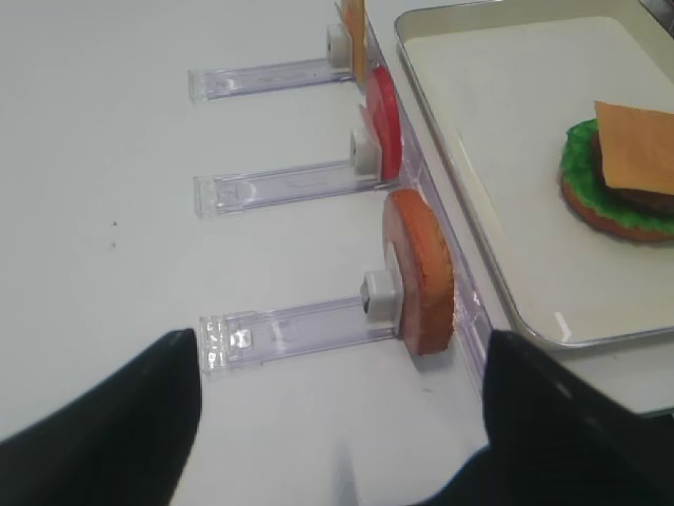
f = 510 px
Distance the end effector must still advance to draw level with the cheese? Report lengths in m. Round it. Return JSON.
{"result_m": 0.27}

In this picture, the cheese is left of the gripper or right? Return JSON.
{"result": "right"}

